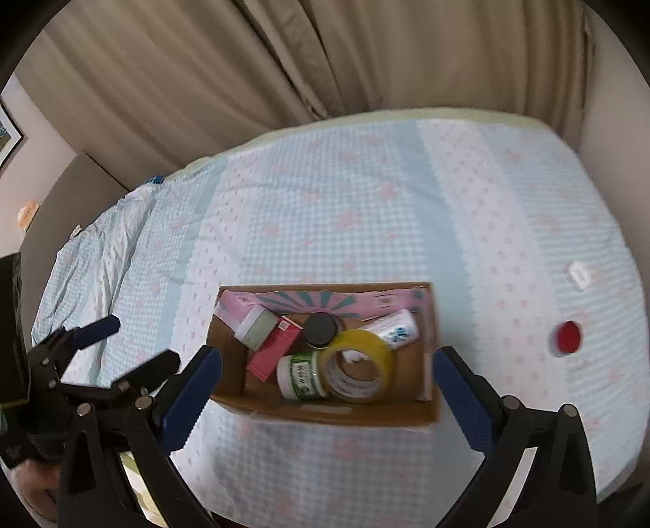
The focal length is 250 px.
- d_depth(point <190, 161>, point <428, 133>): 14 inches.
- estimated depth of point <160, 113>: 25 inches.
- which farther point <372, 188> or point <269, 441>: Point <372, 188>.
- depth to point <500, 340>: 12 inches.
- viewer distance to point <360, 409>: 11 inches.
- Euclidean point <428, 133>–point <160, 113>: 37 inches.
